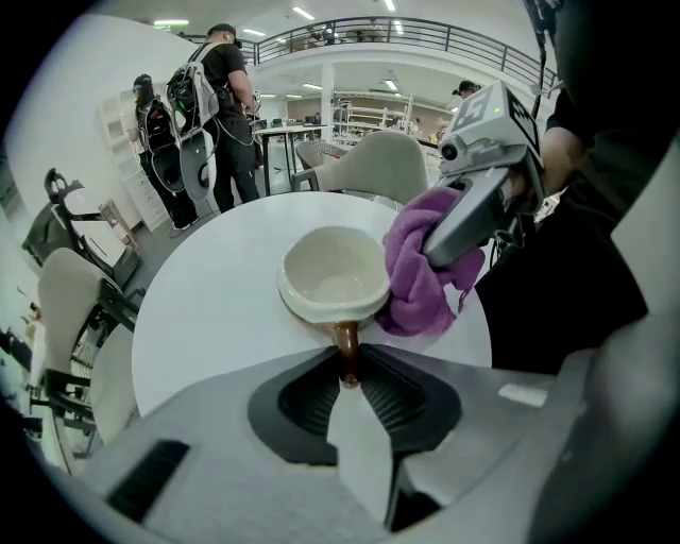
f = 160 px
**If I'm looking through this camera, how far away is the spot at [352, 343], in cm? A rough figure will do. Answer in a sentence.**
The distance between the lens and the spot at [352, 343] is 10cm.

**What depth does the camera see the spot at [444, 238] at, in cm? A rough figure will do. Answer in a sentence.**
The spot at [444, 238] lies at roughly 10cm from the camera.

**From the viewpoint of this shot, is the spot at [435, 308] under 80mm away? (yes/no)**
No.

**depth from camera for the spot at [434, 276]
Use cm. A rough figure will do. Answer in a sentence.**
The depth of the spot at [434, 276] is 12cm.

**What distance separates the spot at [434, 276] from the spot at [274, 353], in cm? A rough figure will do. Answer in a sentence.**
The vector from the spot at [434, 276] to the spot at [274, 353] has a length of 16cm.

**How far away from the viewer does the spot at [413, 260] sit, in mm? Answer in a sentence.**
The camera is separated from the spot at [413, 260] by 116mm.

